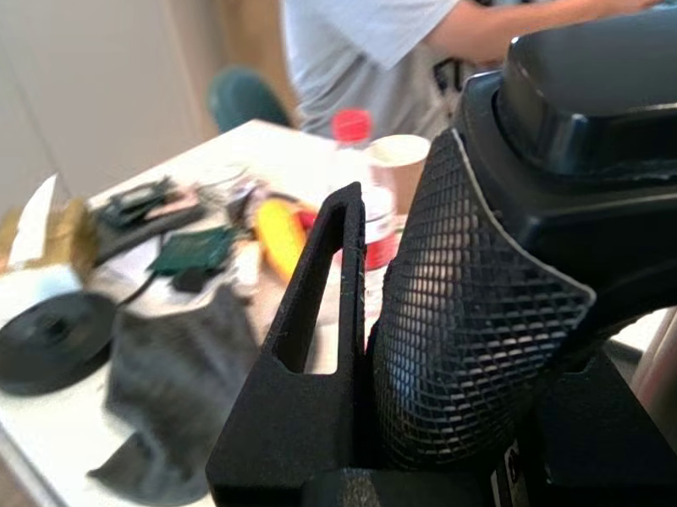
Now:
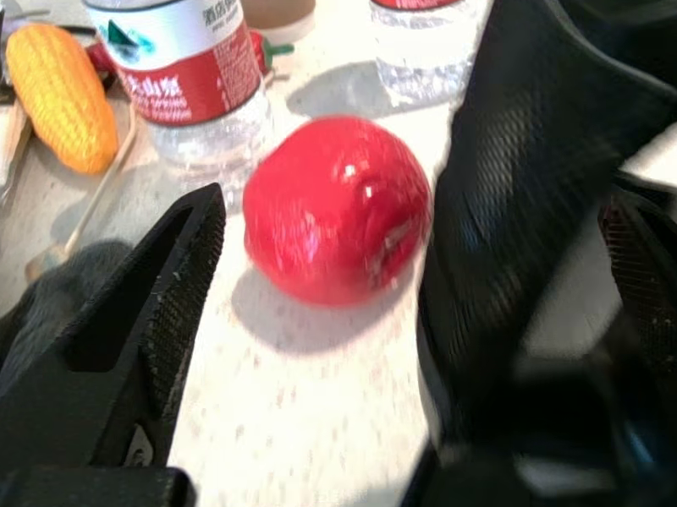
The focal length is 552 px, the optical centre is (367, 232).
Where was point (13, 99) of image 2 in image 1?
[257, 238]
